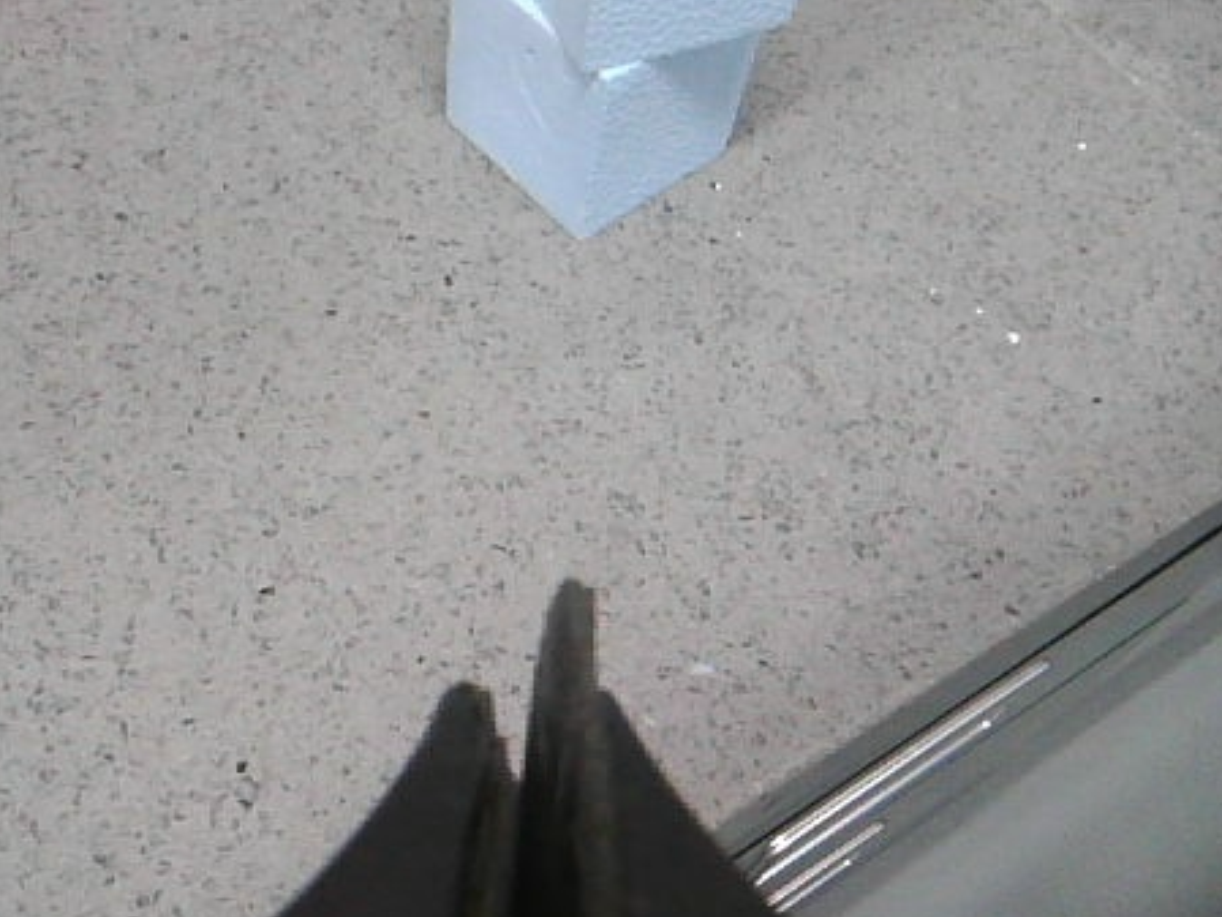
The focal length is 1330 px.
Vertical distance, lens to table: 11.1 inches
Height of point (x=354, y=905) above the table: 7.9 inches
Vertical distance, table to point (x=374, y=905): 7.9 inches
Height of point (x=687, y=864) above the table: 7.8 inches
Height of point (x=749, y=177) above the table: 0.0 inches
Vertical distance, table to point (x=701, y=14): 2.7 inches
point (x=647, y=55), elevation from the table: 2.4 inches
